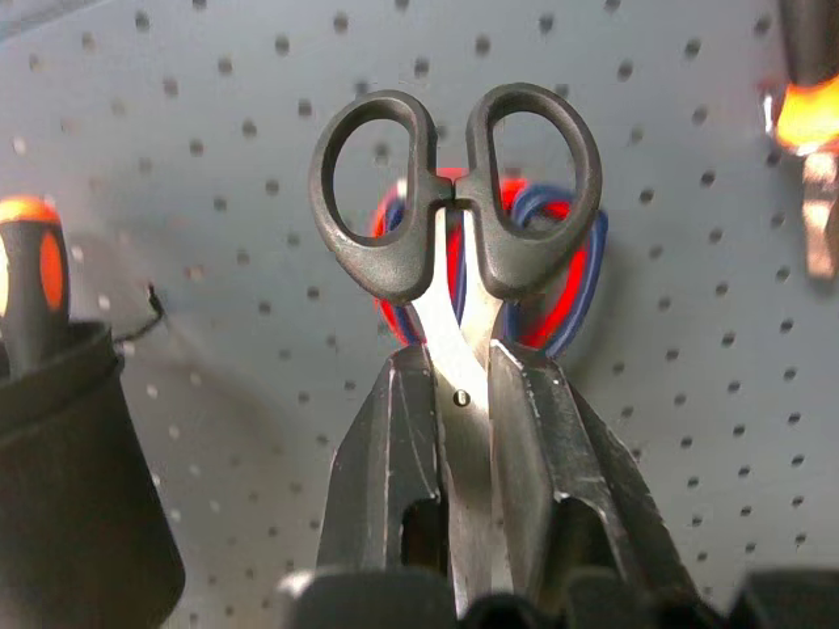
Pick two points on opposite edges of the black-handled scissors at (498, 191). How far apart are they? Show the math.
Actual span ≈ 5.8 cm
Endpoints: (311, 198), (600, 188)
Span in pixels = √((600 − 311)² + (198 − 188)²) = 289 px
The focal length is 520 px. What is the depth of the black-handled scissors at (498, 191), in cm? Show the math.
Depth = focal length × actual span / span in pixels = 520 × 5.8 / 289 = 10.4 cm
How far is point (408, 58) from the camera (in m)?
0.215
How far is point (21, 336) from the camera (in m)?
0.214
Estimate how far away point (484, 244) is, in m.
0.096
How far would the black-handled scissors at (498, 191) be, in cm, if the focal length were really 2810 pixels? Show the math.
Depth = focal length × actual span / span in pixels = 2810 × 5.8 / 289 = 56.4 cm
